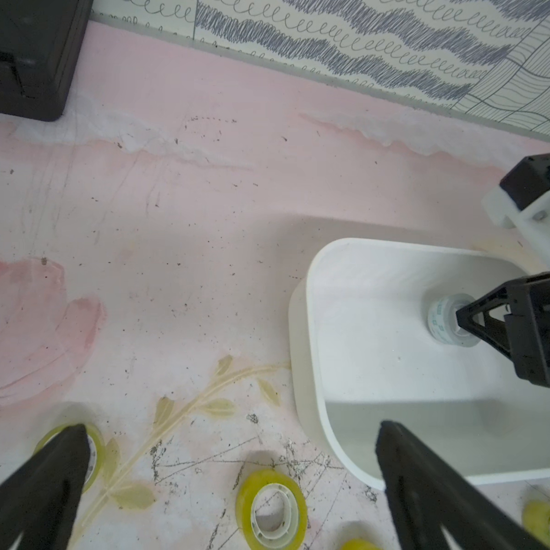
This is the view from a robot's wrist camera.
Is the yellow tape roll located at <291, 495> positioned less than 36cm from the arm's fingertips?
yes

